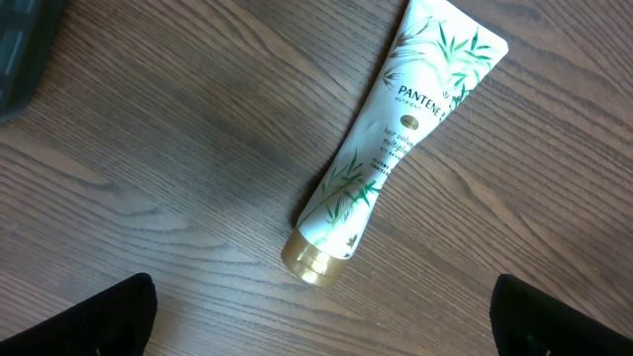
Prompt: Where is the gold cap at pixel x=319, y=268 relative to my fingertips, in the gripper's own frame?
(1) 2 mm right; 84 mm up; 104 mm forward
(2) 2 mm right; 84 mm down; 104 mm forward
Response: 2

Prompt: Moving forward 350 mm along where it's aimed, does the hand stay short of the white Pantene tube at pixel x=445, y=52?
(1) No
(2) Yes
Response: 1

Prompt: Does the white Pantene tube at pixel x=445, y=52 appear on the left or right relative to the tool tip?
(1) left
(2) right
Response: 2

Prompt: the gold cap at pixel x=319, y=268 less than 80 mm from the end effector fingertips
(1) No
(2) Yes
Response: 1

